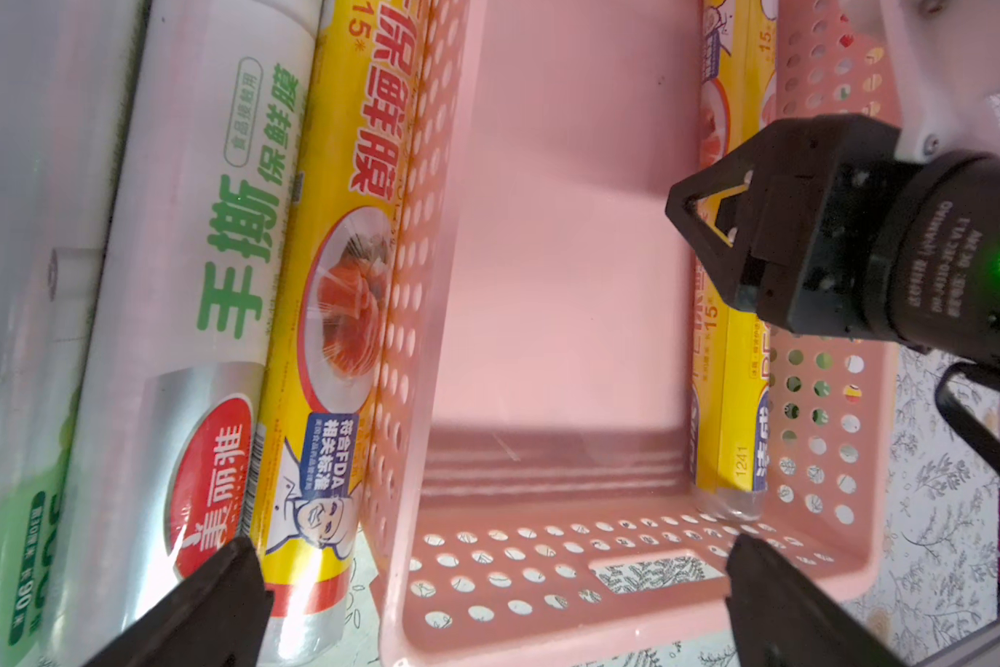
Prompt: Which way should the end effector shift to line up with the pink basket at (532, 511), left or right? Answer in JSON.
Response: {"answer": "right"}

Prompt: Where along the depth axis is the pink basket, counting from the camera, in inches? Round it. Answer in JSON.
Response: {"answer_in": 9}

